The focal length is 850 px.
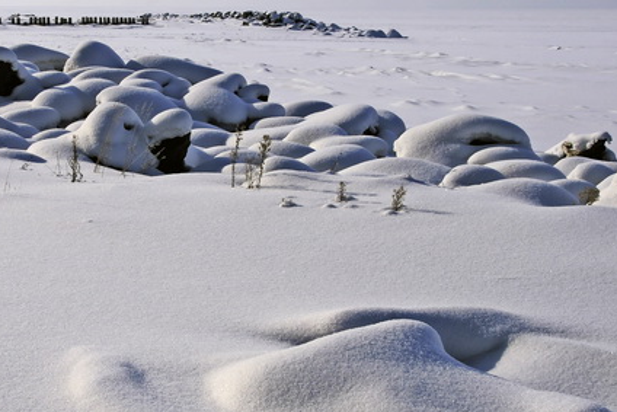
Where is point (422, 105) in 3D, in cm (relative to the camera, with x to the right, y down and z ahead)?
(144, -127, 1109)

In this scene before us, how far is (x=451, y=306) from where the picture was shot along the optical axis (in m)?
2.17

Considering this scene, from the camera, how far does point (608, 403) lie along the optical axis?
1788 mm

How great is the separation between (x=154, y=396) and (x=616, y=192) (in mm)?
3788

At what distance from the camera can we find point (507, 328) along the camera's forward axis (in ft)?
6.77

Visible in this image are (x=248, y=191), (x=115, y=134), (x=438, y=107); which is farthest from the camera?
(x=438, y=107)

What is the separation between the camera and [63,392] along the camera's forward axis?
1.59 meters

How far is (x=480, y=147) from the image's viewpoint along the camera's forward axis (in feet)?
21.0

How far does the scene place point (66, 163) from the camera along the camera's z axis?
469 centimetres

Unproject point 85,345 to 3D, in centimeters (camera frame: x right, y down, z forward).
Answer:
(-49, 31, 183)

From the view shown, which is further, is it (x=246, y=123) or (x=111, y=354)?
(x=246, y=123)

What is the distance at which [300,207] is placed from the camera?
321 cm

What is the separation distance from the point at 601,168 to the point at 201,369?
5092 mm

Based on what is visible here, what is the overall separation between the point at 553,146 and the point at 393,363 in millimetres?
7306

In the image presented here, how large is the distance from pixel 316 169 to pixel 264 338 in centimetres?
316

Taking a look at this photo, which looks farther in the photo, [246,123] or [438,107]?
[438,107]

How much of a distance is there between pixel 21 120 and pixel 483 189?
421 cm

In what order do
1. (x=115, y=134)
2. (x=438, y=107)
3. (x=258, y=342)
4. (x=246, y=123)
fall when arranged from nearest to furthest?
(x=258, y=342), (x=115, y=134), (x=246, y=123), (x=438, y=107)

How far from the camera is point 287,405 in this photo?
157 centimetres

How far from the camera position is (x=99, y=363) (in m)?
1.70

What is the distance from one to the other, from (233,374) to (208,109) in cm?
665

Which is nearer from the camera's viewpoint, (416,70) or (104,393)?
(104,393)

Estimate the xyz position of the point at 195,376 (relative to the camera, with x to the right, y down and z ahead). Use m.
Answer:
(-0.23, 0.35, 1.71)
